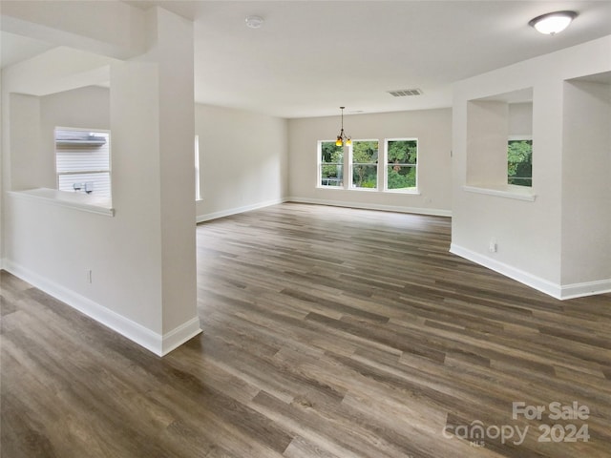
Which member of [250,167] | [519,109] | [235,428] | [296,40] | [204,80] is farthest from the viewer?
[250,167]

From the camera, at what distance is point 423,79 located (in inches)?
201

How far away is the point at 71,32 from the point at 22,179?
9.90ft

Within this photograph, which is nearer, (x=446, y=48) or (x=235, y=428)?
(x=235, y=428)

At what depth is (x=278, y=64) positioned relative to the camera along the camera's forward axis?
4.22 metres

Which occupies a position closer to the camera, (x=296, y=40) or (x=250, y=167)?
(x=296, y=40)

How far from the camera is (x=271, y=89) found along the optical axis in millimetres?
5828

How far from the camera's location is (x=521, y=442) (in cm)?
182

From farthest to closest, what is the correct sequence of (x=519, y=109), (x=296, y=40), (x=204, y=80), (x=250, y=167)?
(x=250, y=167) → (x=519, y=109) → (x=204, y=80) → (x=296, y=40)

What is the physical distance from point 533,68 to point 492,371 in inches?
134

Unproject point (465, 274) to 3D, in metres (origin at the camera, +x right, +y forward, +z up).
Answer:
(2.04, 4.43, -0.58)

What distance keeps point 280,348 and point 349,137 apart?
7950 millimetres

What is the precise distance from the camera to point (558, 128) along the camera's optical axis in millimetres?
3611

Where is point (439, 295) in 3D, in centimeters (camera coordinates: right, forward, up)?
(146, 376, -72)

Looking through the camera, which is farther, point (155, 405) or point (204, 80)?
point (204, 80)

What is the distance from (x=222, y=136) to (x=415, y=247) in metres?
5.29

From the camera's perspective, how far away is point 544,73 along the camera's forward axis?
3.76 metres

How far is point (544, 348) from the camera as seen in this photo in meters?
2.71

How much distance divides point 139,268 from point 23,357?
1.03 meters

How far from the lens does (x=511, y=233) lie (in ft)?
14.1

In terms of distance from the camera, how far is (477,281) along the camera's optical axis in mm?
4164

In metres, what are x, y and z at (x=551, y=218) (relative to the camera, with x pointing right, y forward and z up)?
(2.67, 3.77, 0.11)

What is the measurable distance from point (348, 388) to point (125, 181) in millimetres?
2271
